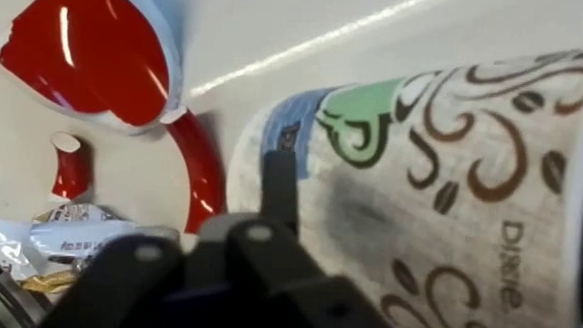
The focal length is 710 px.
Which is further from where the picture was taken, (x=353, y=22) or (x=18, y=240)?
(x=18, y=240)

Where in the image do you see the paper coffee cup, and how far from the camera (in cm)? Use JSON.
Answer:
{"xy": [425, 179], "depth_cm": 14.9}

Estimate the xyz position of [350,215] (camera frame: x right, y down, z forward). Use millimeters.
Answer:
(14, 12, 165)

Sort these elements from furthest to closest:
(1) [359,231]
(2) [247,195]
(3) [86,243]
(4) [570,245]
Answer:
(3) [86,243] → (2) [247,195] → (1) [359,231] → (4) [570,245]

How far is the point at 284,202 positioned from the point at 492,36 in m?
0.110

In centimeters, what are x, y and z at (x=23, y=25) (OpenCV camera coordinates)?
(-11.1, -5.7, 29.0)

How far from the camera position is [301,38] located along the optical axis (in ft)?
0.823

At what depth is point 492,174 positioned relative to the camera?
0.452 feet

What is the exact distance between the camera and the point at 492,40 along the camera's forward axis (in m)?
0.218

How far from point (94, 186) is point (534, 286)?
244 millimetres

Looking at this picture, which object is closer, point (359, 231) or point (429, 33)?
point (359, 231)

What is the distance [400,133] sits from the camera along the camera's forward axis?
15.7cm

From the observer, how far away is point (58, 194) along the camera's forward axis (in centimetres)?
33.3

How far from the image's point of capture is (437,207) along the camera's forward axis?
5.75 inches

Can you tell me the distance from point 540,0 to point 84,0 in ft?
0.560

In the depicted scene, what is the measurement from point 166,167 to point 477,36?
0.147m

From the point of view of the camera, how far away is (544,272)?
0.425 ft

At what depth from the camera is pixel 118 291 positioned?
10.7 centimetres
